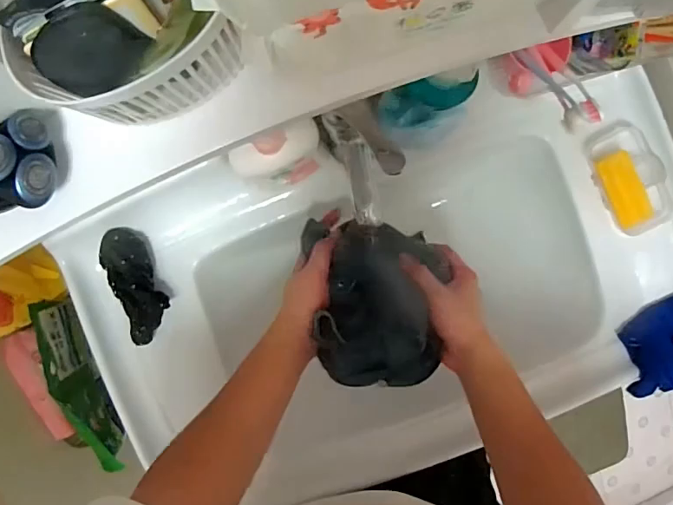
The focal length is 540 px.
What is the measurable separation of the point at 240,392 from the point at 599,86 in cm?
59.2

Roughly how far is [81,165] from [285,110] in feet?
0.43

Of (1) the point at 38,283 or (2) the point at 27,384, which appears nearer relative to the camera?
(1) the point at 38,283

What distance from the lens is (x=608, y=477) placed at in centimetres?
143.0

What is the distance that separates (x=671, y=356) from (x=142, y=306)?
2.216 ft

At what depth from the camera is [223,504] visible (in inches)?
16.64

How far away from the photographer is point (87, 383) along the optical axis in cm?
72.1

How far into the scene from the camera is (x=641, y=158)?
622 millimetres

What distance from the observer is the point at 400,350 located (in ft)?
1.69

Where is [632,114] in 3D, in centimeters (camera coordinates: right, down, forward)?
(38.8, -19.1, 61.5)

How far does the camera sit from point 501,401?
46.9 centimetres

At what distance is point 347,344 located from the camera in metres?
0.52

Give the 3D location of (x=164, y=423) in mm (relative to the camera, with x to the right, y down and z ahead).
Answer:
(-229, 223, 657)

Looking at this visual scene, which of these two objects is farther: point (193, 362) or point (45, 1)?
point (193, 362)

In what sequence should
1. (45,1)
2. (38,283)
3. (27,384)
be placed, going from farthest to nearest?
(27,384) → (38,283) → (45,1)

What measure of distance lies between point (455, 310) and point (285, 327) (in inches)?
6.80

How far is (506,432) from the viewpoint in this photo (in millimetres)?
449

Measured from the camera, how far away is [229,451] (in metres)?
0.45

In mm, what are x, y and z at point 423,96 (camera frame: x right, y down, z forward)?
(78, -142, 469)

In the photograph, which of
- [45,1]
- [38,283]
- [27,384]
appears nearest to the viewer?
[45,1]

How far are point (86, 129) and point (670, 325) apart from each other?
2.244 ft

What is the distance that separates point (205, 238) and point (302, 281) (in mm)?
167
